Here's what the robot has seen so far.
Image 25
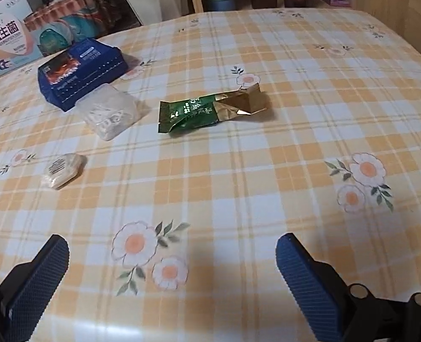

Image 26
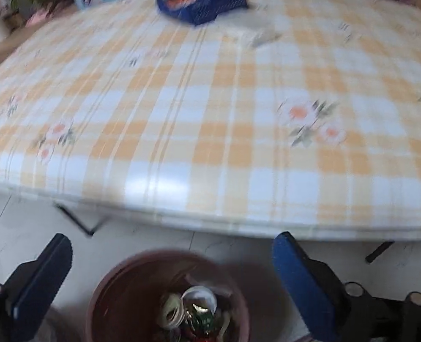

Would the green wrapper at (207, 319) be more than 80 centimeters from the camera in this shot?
No
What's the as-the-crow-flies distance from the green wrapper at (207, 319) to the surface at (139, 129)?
46.0 centimeters
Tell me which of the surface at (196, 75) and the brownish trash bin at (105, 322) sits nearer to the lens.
The surface at (196, 75)
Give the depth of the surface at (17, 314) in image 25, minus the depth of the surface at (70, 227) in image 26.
-69.3 centimeters
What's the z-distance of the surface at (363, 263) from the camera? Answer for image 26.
58.9 centimeters
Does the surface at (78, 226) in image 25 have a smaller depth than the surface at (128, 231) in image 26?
Yes
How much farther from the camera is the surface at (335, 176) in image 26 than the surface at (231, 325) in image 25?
4.5 centimeters
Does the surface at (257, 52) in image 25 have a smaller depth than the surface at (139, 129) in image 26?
No
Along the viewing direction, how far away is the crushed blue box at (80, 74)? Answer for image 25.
31.8 centimeters
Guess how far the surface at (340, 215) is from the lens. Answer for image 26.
18.6 centimeters
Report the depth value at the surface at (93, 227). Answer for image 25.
20.8 centimeters
